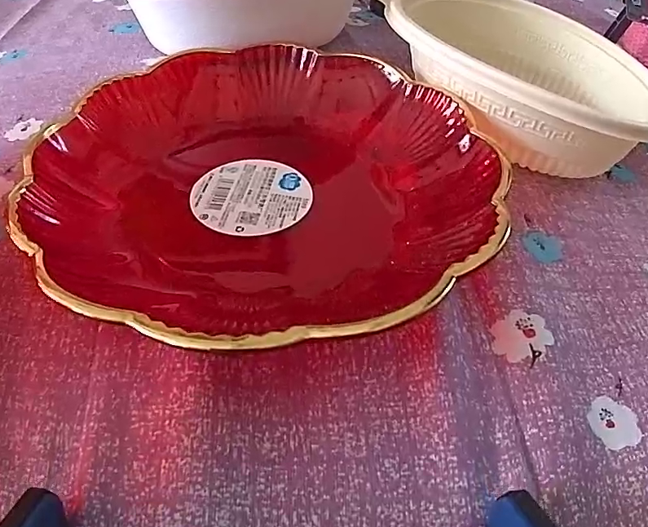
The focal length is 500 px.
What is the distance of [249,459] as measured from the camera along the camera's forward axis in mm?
112

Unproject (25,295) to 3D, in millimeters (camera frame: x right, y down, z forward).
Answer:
(-96, 7, 142)

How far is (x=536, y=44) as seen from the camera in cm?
25.6

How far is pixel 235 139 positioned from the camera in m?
0.203

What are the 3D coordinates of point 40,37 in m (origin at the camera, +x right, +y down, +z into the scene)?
(-0.207, -0.182, 0.311)

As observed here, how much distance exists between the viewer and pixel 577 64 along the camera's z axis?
24.8cm

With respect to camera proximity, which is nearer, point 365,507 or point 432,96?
point 365,507

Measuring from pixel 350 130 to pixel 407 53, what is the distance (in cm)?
11.3

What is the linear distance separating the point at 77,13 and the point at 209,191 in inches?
11.88

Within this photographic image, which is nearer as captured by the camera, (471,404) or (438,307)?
(471,404)

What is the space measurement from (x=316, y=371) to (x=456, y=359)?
0.131ft

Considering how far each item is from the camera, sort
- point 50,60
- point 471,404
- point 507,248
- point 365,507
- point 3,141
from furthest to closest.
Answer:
1. point 50,60
2. point 3,141
3. point 507,248
4. point 471,404
5. point 365,507

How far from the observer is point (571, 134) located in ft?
0.562

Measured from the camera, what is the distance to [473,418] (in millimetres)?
125

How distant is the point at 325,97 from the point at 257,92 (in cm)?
3.0

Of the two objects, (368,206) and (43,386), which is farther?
(368,206)

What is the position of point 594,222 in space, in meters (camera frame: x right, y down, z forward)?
(0.115, -0.021, 0.192)

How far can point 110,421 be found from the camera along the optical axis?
11.6 cm

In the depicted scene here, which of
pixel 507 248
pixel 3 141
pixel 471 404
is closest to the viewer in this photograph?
pixel 471 404

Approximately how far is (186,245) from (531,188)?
141 millimetres

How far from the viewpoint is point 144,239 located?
16.0 cm

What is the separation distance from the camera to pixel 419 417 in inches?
4.87

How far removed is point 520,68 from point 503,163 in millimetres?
146
